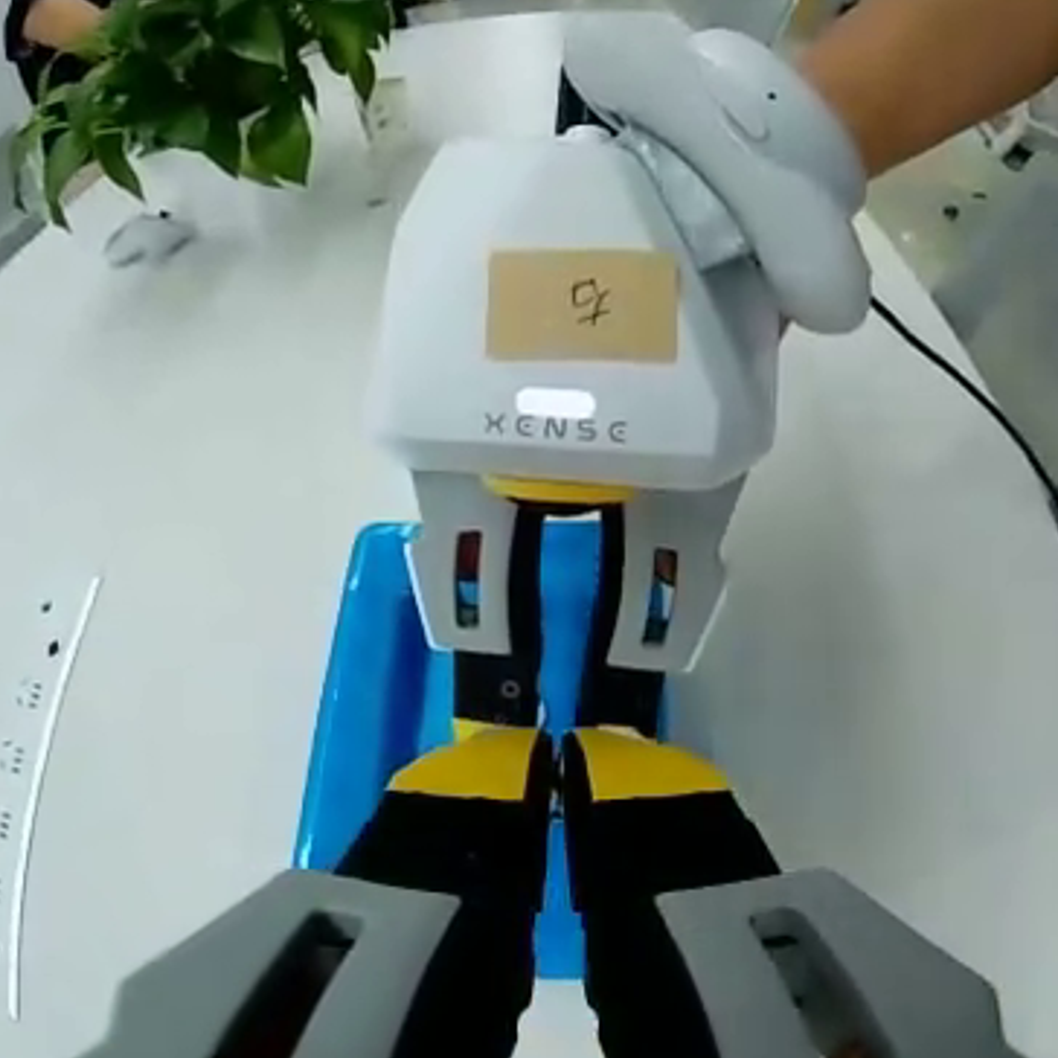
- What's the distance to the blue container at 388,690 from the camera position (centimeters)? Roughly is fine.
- 24 centimeters.
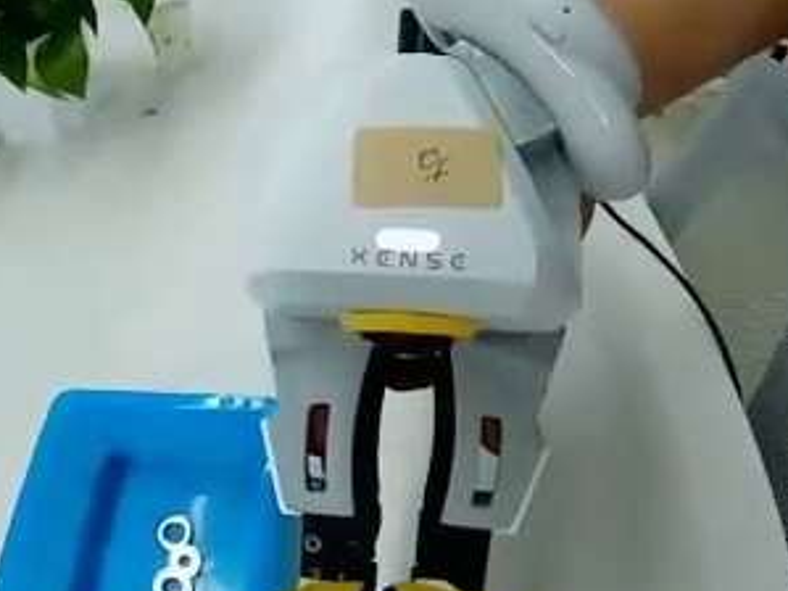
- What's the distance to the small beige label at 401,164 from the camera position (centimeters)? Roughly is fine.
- 9 centimeters.
